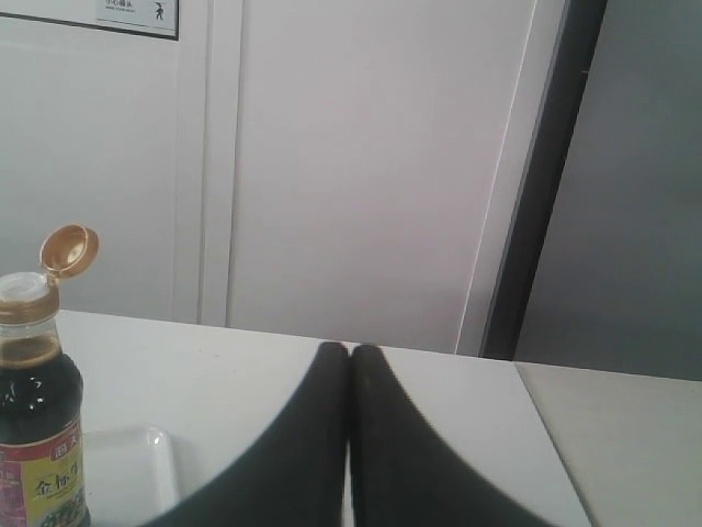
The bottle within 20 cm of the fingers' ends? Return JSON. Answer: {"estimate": false}
